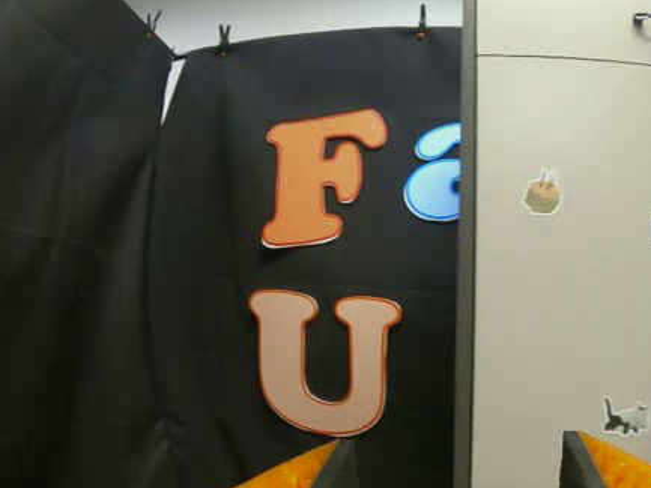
> What distance is the point at (496,400) from the camera at?
approx. 40.7 centimeters
> From the camera's point of view, is the beige shoe cabinet at pixel (606,316) more than 20 centimeters away?
yep
> Give an estimate of the distance between the point at (508,162) and the point at (496,400).
approx. 26.3 centimeters
> Measure the beige shoe cabinet at pixel (606,316) to the point at (305,284), straight line.
approx. 82.3 centimeters
> Along the viewing direction, how far away is the point at (508,162)?
approx. 43.5 centimeters
> How much more distant than the point at (526,23) is the point at (161,389)?
approx. 87.6 centimeters
